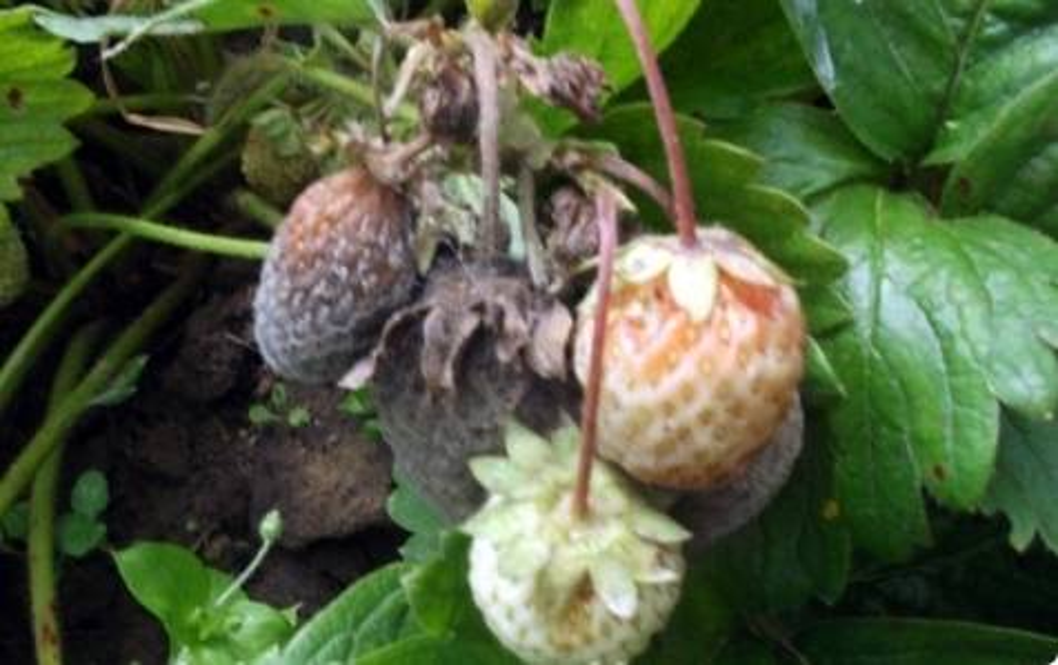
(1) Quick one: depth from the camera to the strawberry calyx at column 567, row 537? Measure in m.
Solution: 0.378
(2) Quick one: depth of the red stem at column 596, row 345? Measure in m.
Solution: 0.369
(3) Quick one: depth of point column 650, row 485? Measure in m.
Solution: 0.384
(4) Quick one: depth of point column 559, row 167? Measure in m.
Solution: 0.399
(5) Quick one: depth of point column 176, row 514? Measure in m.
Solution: 0.528
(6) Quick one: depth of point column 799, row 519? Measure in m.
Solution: 0.447
